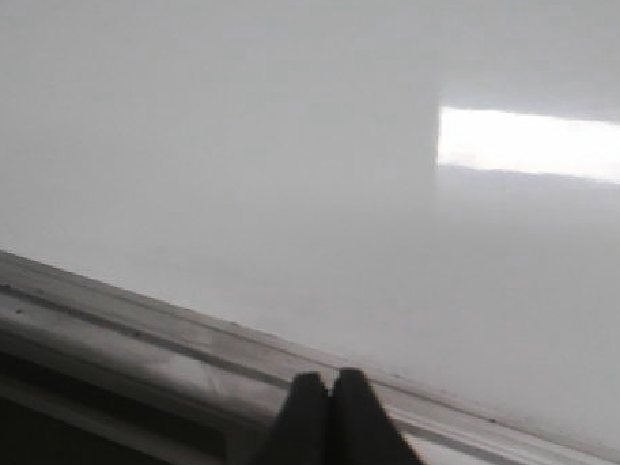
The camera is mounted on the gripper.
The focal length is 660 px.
Operator: What's the camera depth reading for the whiteboard at (235, 133) in cm? No need to be exact.
Robot: Close to 19 centimeters.
Operator: For this image, is the spot at pixel (400, 284) less than 8 centimeters away from the camera?
Robot: Nope.
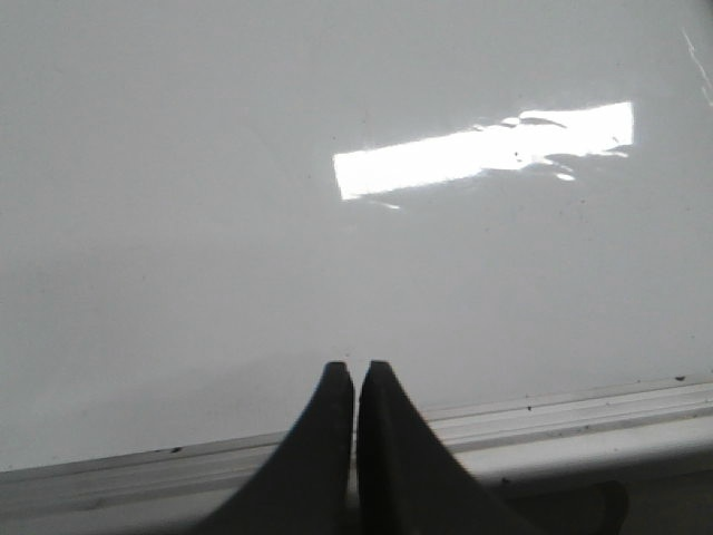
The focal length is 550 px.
Operator: What's the camera depth reading for the whiteboard at (224, 224) in cm? No need to be exact.
Robot: Close to 16 centimeters.
Operator: For this image, is the spot at pixel (77, 197) less than 36 centimeters away from the camera?
Robot: Yep.
